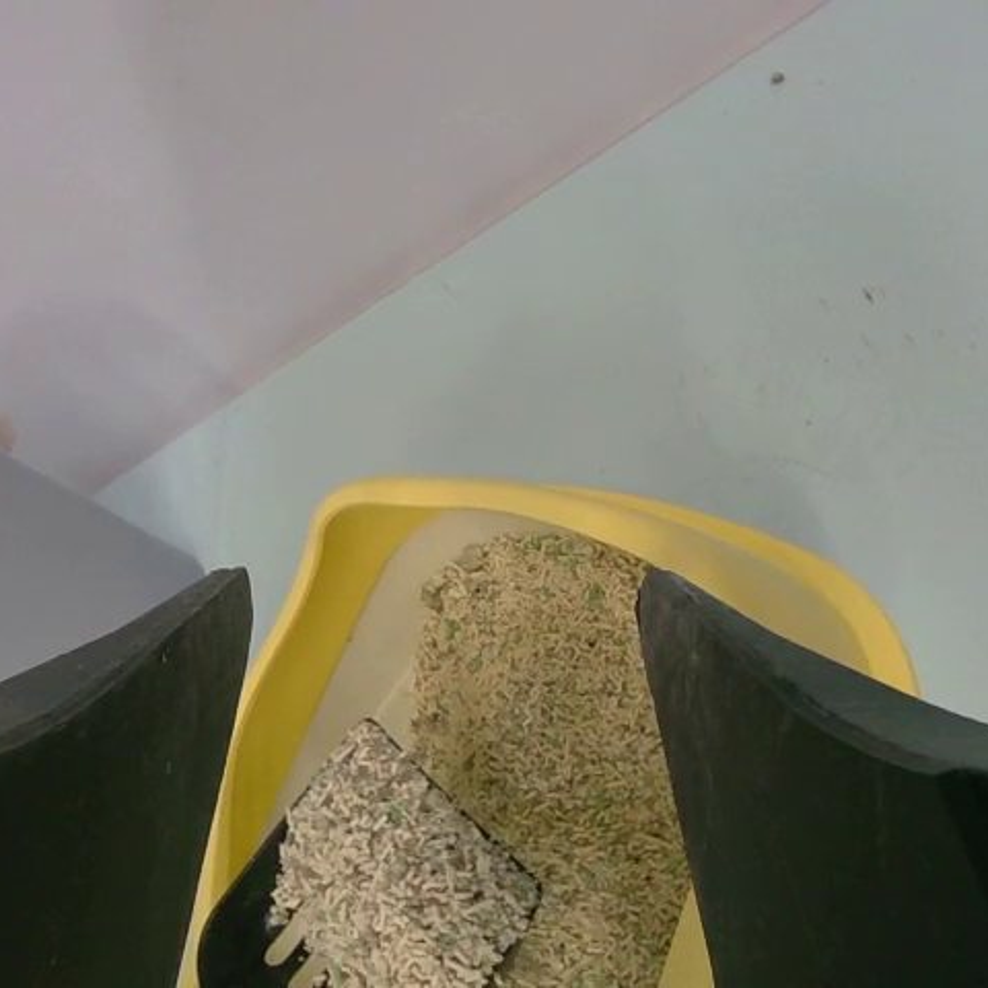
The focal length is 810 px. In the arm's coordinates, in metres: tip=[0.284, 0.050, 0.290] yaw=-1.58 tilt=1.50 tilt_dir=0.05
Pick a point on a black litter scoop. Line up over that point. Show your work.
Black litter scoop: pixel (245, 951)
Where the gripper would land: (855, 835)
Error right in the picture ≈ -0.195 m
Error up in the picture ≈ -0.043 m
Picture right, in the arm's axes = (cos(yaw), sin(yaw)) = (cos(-1.58), sin(-1.58)) = (-0.009, -1.000)
Picture up, in the arm's axes = (-sin(yaw), cos(yaw)) = (1.000, -0.009)
Move = error right × picture right + error up × picture up = -0.195 × (-0.009, -1.000) + (-0.043) × (1.000, -0.009) = (-0.041, 0.195) m
New position = tip + move = (0.284, 0.050) + (-0.041, 0.195) = (0.243, 0.245) m
Distance to move = √((-0.041)² + 0.195²) = 0.199 m
Lined up already (within 0.02 m)? 0.199 ≥ 0.02, so no
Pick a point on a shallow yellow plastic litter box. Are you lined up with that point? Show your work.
Shallow yellow plastic litter box: pixel (332, 667)
Where the gripper would land: (855, 835)
Error right in the picture ≈ -0.224 m
Error up in the picture ≈ 0.100 m
Picture right, in the arm's axes = (cos(yaw), sin(yaw)) = (cos(-1.58), sin(-1.58)) = (-0.009, -1.000)
Picture up, in the arm's axes = (-sin(yaw), cos(yaw)) = (1.000, -0.009)
Move = error right × picture right + error up × picture up = -0.224 × (-0.009, -1.000) + 0.100 × (1.000, -0.009) = (0.102, 0.223) m
New position = tip + move = (0.284, 0.050) + (0.102, 0.223) = (0.386, 0.273) m
Distance to move = √(0.102² + 0.223²) = 0.245 m
Lined up (within 0.02 m)? 0.245 ≥ 0.02, so no
